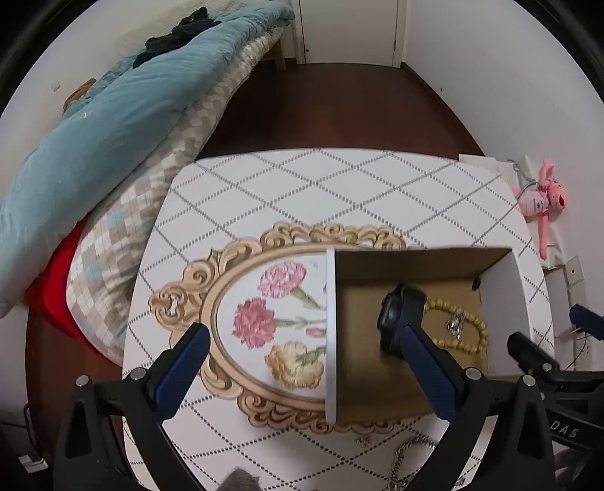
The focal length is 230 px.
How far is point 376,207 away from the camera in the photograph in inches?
9.95

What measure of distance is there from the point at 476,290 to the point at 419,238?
0.09 meters

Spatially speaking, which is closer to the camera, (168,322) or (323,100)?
(168,322)

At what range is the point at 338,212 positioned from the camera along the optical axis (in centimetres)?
25.3

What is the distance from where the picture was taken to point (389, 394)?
0.17m

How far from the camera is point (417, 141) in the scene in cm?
93.8

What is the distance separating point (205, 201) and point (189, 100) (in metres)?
0.27

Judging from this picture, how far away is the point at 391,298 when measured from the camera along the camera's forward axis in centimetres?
19.0

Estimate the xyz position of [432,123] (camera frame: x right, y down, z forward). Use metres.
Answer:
(0.730, -0.761, 1.014)

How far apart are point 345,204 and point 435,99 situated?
1.52 m

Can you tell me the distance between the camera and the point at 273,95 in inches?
47.26

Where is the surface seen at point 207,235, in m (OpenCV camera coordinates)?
(-0.114, -0.025, 0.254)

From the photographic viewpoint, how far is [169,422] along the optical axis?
0.535 feet

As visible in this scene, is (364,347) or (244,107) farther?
(244,107)

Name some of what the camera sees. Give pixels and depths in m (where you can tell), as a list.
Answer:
- beige bead bracelet [468,340]
- black watch [396,317]
- open cardboard box [330,332]: 0.133 m
- silver chain [404,461]
- small earring [362,441]: 0.152 m
- teal quilt [94,125]

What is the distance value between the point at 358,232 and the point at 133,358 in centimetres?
29.5

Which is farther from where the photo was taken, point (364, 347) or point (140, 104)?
point (140, 104)

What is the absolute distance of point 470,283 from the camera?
201 mm
